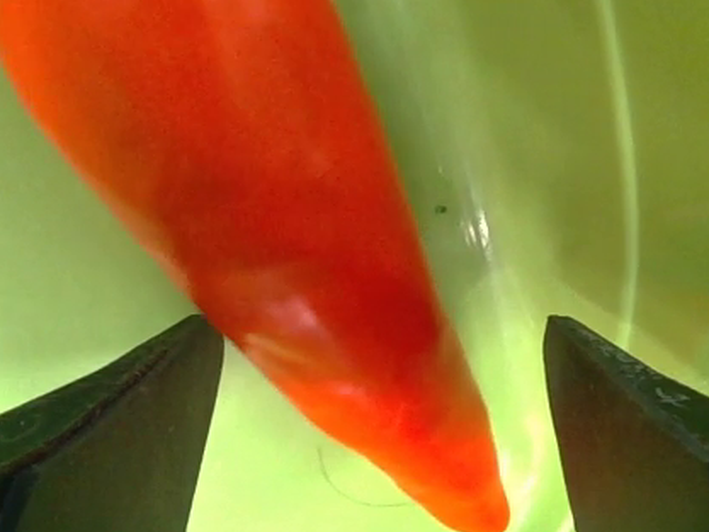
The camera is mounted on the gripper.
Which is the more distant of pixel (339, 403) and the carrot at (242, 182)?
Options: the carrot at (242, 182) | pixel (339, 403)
pixel (339, 403)
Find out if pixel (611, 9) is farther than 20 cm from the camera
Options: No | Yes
No
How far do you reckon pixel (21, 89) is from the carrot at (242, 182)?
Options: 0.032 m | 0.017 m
0.032 m
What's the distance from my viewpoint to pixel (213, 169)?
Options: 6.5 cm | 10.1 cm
10.1 cm
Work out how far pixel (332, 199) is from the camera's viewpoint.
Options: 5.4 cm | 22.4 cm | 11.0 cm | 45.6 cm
11.0 cm
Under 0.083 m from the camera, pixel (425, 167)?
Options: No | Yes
No
